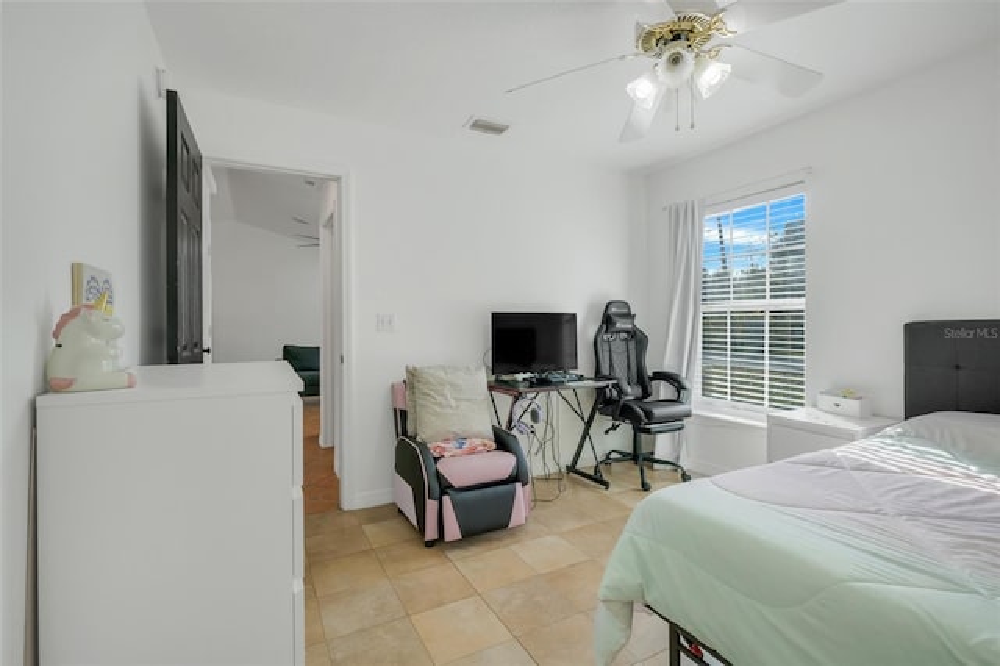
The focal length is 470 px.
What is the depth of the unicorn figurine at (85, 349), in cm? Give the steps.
Endpoints: (103, 295), (102, 390)
Actual size ≈ 20.9 cm
Size in the image = √((103 − 102)² + (390 − 295)²) = 95 px
Depth = focal length × actual size ÷ size in the image = 470 × 20.9 ÷ 95 = 103.4 cm
